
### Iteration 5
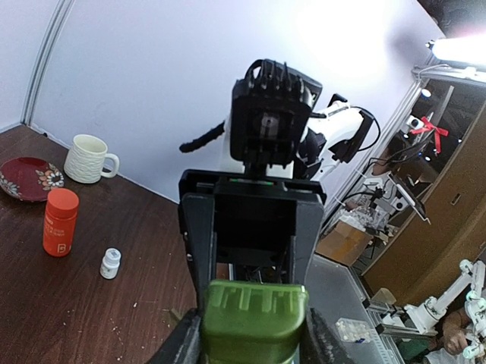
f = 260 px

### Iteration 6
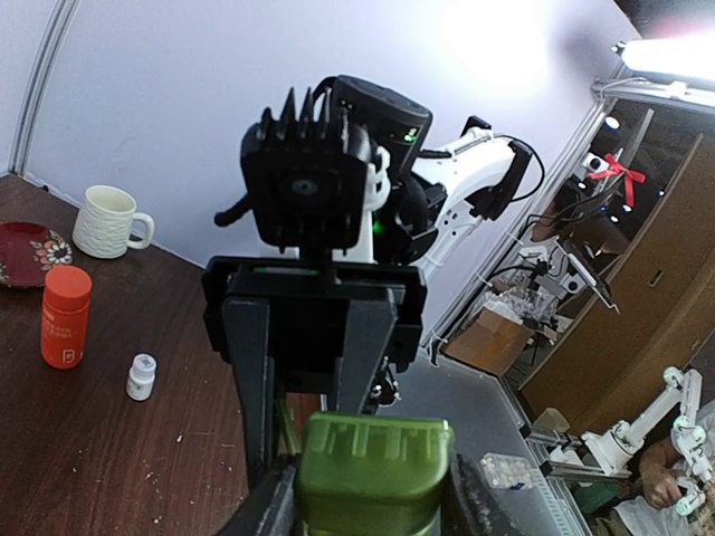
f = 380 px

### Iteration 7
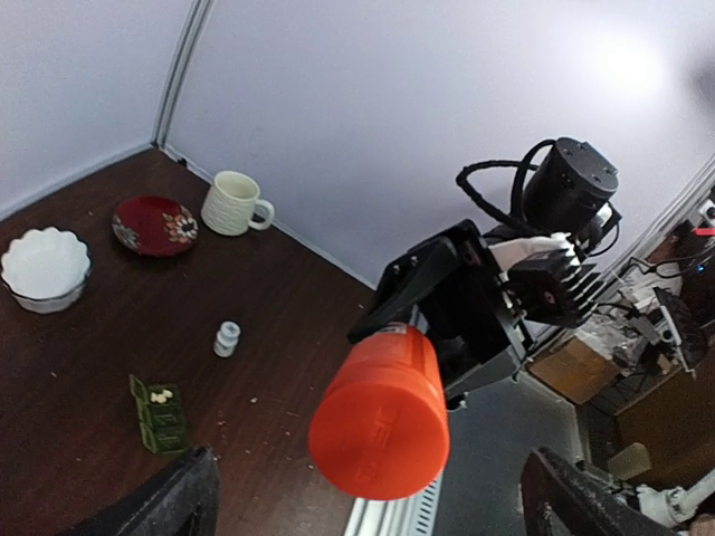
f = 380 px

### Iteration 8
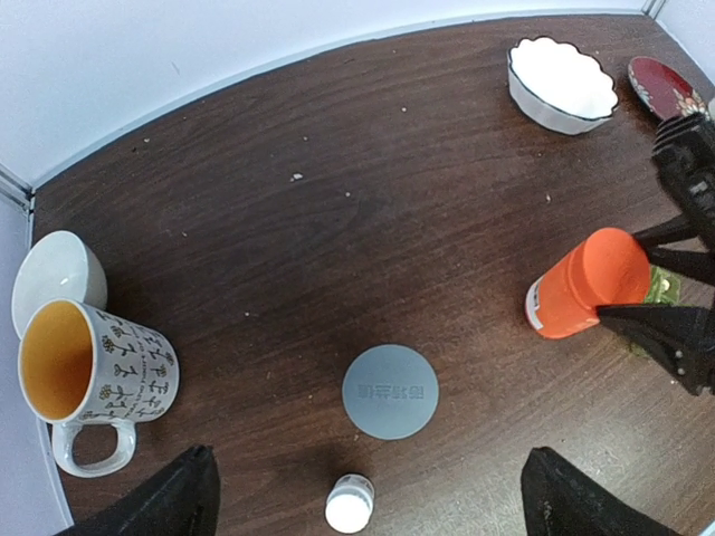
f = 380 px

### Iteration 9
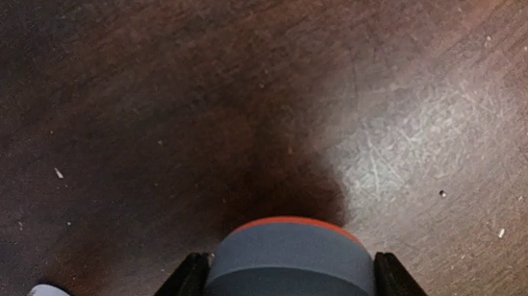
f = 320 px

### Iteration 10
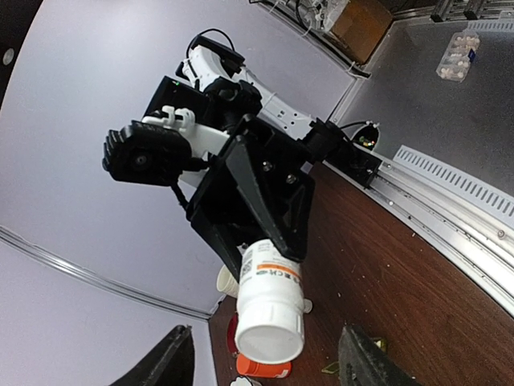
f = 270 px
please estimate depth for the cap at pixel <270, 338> Around 4.1 inches.
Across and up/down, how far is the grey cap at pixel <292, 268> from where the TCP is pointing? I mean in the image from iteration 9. Right by 0.0 inches, up by 0.9 inches.
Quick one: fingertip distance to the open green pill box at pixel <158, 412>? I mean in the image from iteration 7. Around 16.0 inches.
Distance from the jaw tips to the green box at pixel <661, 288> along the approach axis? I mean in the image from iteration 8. Around 7.3 inches.
